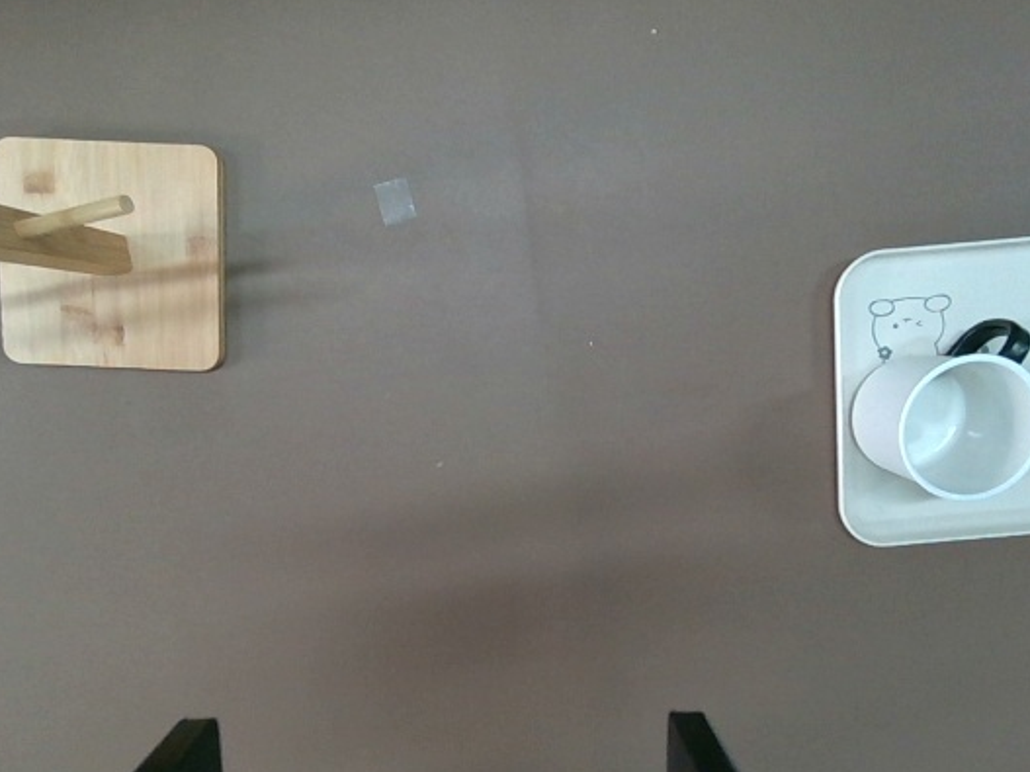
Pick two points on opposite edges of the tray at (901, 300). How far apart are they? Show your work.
Real span ≈ 22.0 cm
Edge pixels: (973, 244), (980, 537)
Span in pixels = √((980 − 973)² + (537 − 244)²) = 293 px
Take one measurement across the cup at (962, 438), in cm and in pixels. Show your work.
Real span ≈ 10.0 cm
Edge pixels: (929, 356), (987, 497)
Span in pixels = √((987 − 929)² + (497 − 356)²) = 152 px
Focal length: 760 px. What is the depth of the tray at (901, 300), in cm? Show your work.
Distance = focal length × real span ÷ span in pixels = 760 × 22.0 ÷ 293 = 57.1 cm
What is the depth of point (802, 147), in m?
0.537
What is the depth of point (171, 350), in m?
0.556
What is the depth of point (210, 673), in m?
0.600
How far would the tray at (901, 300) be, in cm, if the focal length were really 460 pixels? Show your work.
Distance = focal length × real span ÷ span in pixels = 460 × 22.0 ÷ 293 = 34.5 cm
